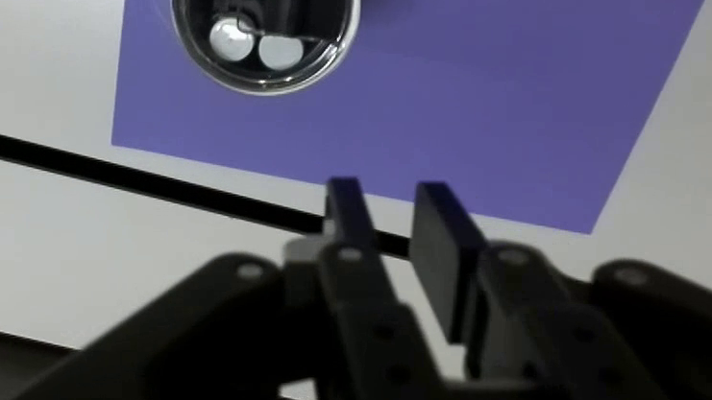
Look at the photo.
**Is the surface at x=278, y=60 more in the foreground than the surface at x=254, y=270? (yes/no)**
No

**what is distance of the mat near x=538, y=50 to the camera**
43.3 centimetres

